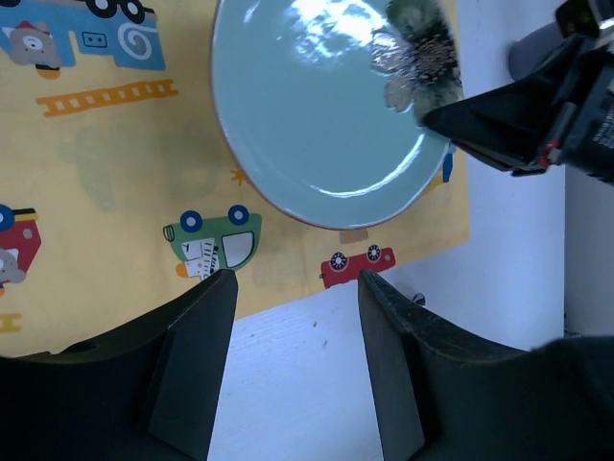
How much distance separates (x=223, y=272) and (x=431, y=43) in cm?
24.4

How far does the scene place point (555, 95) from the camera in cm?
27.0

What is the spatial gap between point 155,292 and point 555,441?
30.0 cm

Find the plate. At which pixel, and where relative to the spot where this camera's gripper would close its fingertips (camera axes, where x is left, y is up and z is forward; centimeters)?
[317, 115], offset (-1.1, 9.4, 9.3)

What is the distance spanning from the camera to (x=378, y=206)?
0.280 metres

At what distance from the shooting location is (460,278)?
52.0 centimetres

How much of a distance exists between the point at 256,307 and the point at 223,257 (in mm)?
58

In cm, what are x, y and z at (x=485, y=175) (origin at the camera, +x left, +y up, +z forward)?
(-25.3, 8.7, 53.7)

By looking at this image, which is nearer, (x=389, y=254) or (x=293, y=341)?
(x=293, y=341)

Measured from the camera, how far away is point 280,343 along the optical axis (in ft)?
1.198

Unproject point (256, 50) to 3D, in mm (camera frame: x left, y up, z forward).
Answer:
(29, 100, 201)

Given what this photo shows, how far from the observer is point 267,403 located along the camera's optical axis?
36.2 centimetres

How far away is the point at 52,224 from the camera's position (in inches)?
10.07

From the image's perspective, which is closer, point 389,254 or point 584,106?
point 584,106

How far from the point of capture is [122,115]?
27.4cm

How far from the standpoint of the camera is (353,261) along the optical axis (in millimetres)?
409

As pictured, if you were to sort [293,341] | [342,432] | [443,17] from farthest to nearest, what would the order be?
1. [342,432]
2. [293,341]
3. [443,17]
